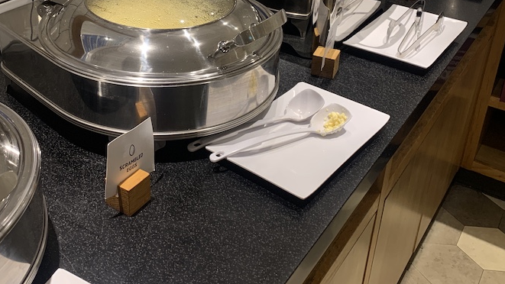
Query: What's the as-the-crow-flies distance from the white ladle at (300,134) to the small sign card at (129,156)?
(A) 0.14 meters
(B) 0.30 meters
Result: B
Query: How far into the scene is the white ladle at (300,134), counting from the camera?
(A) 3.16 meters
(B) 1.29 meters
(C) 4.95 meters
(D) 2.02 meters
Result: B
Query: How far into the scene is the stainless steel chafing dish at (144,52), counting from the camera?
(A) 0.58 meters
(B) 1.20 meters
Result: B
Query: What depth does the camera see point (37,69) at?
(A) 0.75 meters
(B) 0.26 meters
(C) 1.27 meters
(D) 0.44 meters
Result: C
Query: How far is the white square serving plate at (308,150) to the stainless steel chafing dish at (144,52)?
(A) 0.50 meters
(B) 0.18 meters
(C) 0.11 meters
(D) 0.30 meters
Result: D
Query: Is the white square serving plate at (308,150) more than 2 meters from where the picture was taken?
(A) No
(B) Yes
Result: A
